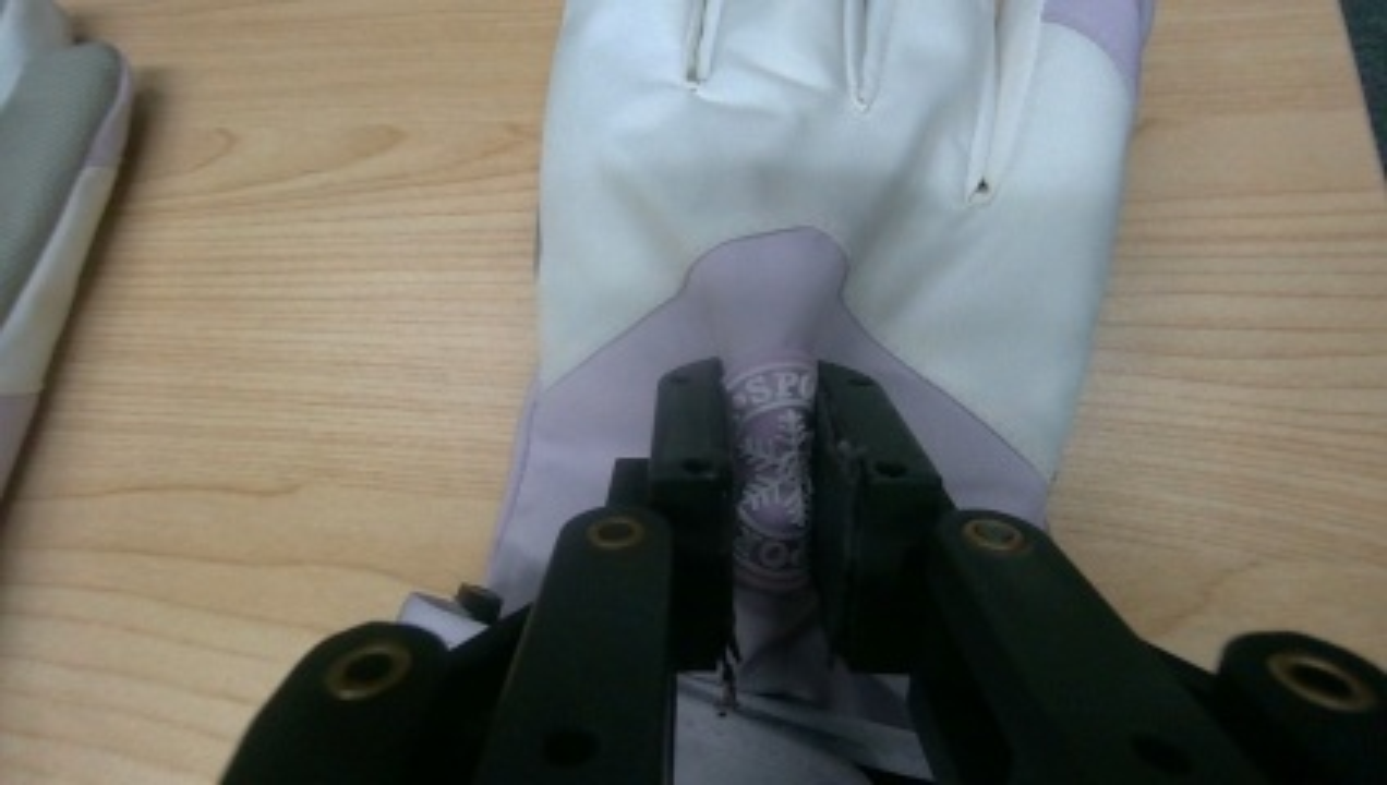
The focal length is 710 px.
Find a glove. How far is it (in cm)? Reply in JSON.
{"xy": [829, 184], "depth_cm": 9.7}
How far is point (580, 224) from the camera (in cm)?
11.5
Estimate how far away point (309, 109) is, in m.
0.195
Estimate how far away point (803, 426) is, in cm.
9.4
